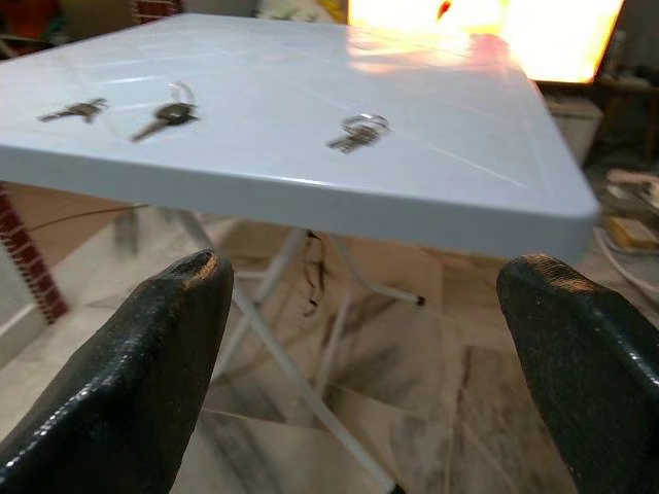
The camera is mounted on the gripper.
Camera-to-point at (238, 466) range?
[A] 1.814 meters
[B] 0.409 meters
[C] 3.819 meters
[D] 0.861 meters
[D] 0.861 meters
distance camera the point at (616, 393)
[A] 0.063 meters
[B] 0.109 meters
[A] 0.063 meters
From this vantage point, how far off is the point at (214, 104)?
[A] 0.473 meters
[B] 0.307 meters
[A] 0.473 meters
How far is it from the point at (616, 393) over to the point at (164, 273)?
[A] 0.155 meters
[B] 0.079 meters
[B] 0.079 meters
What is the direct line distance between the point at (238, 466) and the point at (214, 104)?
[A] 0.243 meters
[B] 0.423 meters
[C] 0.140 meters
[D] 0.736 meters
[D] 0.736 meters
